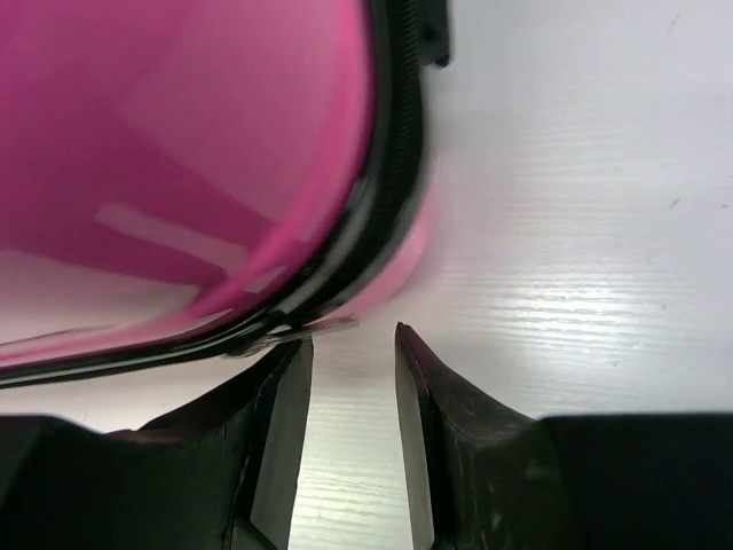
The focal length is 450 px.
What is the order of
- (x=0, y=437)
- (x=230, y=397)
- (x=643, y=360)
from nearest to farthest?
(x=0, y=437), (x=230, y=397), (x=643, y=360)

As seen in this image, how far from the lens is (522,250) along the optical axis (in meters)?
0.222

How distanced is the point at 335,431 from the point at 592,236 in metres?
0.159

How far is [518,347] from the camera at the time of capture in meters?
0.215

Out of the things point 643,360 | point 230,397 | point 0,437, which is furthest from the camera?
point 643,360

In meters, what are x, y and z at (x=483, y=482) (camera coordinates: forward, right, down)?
(0.049, 0.012, 0.022)

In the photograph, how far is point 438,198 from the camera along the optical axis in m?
0.237

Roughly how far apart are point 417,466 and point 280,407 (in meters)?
0.031

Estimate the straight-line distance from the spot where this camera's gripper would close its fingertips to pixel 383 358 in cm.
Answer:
8.5

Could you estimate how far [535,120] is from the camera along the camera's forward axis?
0.758 feet

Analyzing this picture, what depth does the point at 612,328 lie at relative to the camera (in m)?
0.207

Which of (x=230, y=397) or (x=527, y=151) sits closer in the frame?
(x=230, y=397)

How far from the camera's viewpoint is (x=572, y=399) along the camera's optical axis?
0.206m

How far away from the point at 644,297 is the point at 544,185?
0.070 m

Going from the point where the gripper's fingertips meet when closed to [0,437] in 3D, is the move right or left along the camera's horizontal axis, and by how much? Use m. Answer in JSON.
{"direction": "left", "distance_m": 0.022}

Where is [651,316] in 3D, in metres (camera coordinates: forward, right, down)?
(0.203, 0.128, 0.017)

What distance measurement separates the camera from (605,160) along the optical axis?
0.219 m

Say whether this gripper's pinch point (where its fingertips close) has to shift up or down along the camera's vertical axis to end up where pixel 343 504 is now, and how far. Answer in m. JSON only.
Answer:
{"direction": "down", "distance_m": 0.093}

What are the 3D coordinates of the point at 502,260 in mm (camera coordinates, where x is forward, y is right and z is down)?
(224, 66, -9)

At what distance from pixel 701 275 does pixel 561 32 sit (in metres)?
0.141

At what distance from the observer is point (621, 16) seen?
0.750 feet

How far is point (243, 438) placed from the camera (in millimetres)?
69

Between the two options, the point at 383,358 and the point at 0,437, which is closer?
the point at 0,437

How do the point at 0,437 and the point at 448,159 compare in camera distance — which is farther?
the point at 448,159

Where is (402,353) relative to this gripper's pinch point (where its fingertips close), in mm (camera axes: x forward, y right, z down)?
(-28, 14, 1)

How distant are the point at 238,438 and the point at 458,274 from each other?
17.5 centimetres

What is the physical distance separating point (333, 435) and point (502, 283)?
0.375 feet
